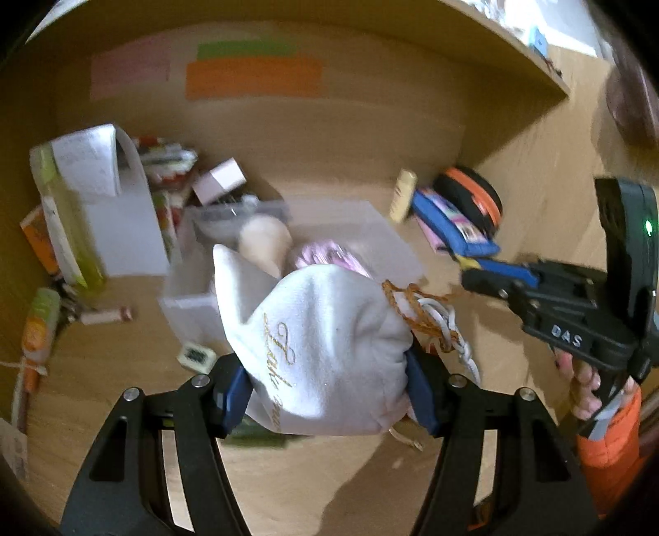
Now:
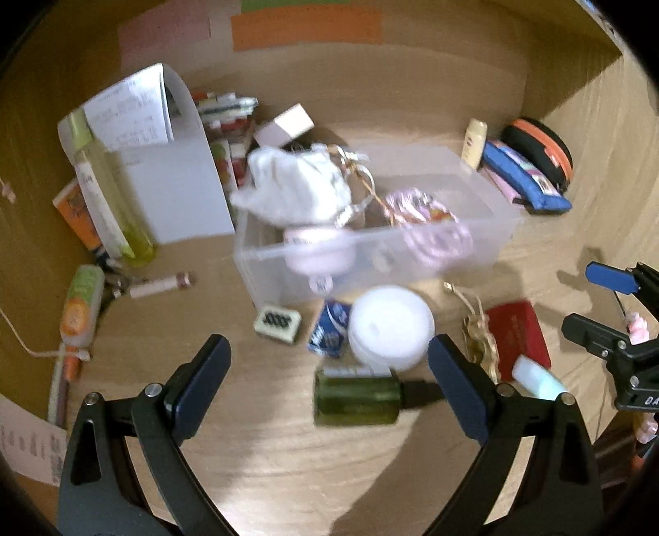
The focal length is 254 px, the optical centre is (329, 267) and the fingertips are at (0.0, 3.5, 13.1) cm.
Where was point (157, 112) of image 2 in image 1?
[108, 167]
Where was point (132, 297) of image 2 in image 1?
[83, 323]
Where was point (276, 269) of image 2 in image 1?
[193, 315]
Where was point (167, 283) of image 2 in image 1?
[112, 314]
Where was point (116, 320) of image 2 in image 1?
[69, 342]
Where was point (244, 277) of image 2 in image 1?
[169, 320]
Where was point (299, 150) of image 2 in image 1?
[231, 204]
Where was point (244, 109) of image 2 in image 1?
[184, 162]
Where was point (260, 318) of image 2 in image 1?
[182, 353]
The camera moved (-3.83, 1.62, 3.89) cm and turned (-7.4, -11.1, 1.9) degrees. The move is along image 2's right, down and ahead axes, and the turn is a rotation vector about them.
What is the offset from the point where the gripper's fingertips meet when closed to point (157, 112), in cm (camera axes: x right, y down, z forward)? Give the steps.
In image 1: (108, 167)
Lens distortion: too large to triangulate
Estimated depth ≈ 13.7 cm
Right of the camera ≈ -13.6 cm
Down from the camera ≈ -12.2 cm
From the fingertips = (right, down, depth) - fingertips = (-13.6, -12.2, 13.7) - (0.0, 3.5, 13.1) = (-13.6, -15.7, 0.6) cm
If I closed now, would that point be between the fingertips? no
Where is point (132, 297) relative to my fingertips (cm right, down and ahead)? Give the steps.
In image 1: (83, 323)
Lens distortion: too large to triangulate
Estimated depth ≈ 22.0 cm
Right of the camera ≈ -22.1 cm
Down from the camera ≈ 3.4 cm
From the fingertips = (right, down, depth) - fingertips = (-22.1, 3.4, 22.0) - (0.0, 3.5, 13.1) = (-22.1, -0.1, 8.9) cm
If I closed now, would that point be between the fingertips? no
